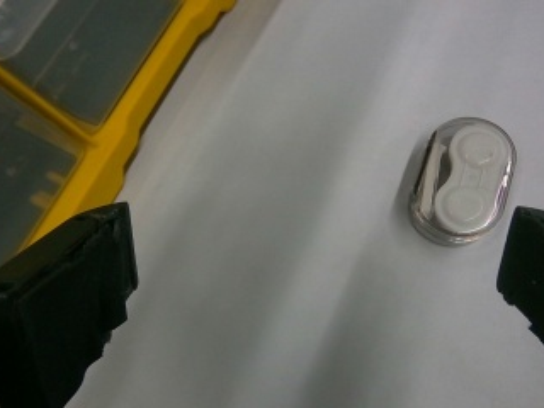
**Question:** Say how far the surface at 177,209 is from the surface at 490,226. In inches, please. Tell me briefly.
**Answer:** My estimate is 6.4 inches.

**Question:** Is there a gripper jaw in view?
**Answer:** Yes, dark jaws show at the left and right edges.

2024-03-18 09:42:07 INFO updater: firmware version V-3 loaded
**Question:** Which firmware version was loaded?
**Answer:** V-3

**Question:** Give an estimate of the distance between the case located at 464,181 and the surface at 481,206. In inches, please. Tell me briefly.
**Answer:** ~0.5 inches

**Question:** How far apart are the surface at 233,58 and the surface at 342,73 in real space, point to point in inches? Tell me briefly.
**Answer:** About 2.9 inches apart.

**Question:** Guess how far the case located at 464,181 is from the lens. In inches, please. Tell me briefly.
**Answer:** I'd estimate 6.7 inches.

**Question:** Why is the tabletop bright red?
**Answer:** It isn't red; it's whitish grey.

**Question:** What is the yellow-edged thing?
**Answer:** A plastic organizer case

